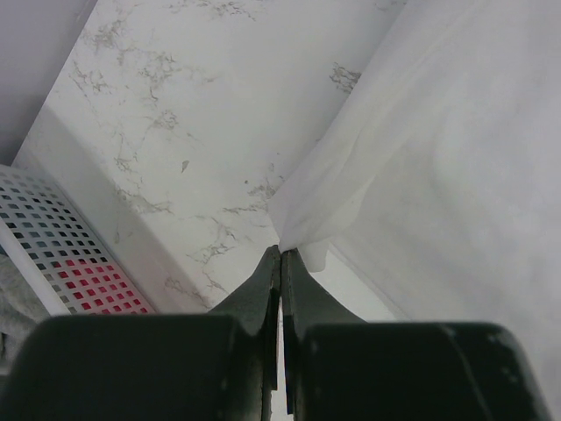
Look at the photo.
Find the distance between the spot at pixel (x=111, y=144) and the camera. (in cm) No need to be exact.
33 cm
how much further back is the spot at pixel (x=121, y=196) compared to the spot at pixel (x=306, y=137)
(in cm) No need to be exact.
7 cm
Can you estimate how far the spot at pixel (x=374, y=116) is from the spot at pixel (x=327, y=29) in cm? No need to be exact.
8 cm
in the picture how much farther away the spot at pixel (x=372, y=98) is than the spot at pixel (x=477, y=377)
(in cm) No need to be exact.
20 cm
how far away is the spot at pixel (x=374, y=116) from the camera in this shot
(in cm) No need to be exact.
23 cm
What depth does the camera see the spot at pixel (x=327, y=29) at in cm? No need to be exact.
25 cm
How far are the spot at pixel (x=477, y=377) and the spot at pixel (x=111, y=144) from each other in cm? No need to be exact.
36 cm
